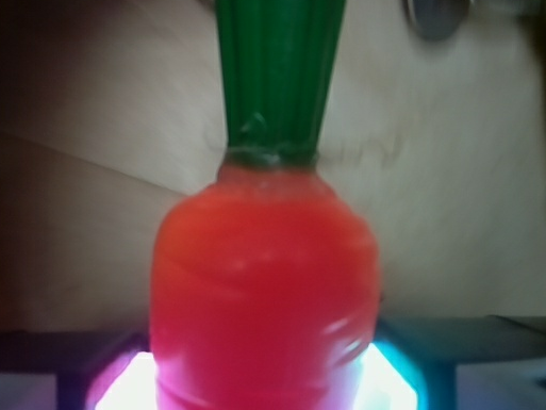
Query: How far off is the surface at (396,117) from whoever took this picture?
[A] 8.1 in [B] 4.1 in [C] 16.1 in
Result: B
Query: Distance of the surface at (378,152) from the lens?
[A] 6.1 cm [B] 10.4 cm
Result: B
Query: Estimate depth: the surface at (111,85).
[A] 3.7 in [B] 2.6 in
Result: A
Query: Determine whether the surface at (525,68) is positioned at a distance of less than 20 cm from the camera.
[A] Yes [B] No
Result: A
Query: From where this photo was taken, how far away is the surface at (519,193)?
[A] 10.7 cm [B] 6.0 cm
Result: A
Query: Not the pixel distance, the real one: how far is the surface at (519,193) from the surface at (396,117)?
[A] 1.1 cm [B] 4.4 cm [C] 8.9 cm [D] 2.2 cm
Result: B
